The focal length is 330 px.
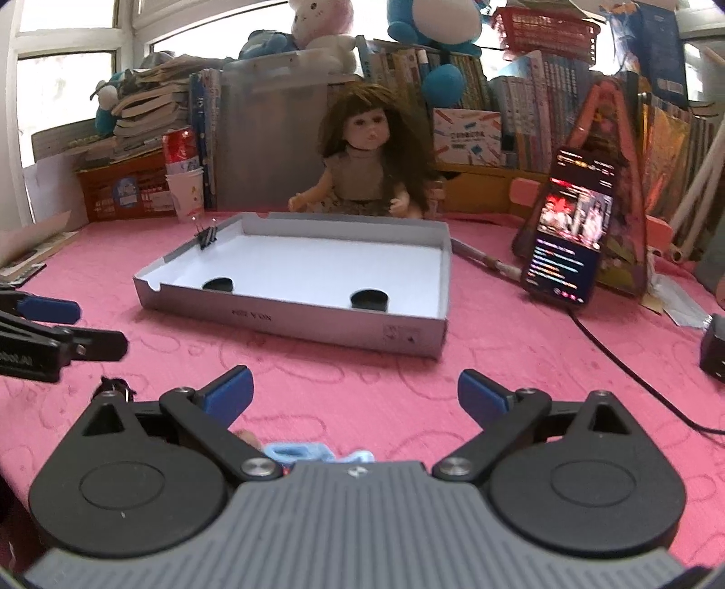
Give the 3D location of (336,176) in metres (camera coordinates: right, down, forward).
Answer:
(-0.035, -0.178, 0.517)

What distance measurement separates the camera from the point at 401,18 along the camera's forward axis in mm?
466

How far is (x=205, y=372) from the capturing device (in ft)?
0.76

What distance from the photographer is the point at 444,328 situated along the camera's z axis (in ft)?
0.76

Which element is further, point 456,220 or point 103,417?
point 456,220

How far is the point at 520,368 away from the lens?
23.0 cm

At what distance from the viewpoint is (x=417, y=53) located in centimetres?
50.8

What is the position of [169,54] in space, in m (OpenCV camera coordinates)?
(-0.490, -0.610, 0.616)

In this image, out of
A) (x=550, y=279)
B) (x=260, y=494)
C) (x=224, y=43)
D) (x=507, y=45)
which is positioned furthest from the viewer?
(x=224, y=43)

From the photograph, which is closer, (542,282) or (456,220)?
(542,282)

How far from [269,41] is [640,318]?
2.451 feet

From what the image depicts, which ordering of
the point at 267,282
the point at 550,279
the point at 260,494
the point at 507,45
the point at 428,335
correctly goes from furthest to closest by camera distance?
the point at 507,45
the point at 267,282
the point at 550,279
the point at 428,335
the point at 260,494

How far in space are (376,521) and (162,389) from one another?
0.23 meters

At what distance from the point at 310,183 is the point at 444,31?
395 millimetres

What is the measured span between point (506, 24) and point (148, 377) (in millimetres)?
734

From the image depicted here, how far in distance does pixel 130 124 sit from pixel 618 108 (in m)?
0.86

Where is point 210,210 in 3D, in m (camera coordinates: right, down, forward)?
(-0.298, -0.160, 0.627)

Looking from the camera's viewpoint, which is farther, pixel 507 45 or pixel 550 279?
pixel 507 45

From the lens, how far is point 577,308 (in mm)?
285

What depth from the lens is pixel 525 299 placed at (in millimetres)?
315

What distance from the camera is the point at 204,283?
0.35 meters

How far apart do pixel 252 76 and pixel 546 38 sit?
56.0 cm

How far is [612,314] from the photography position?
284mm
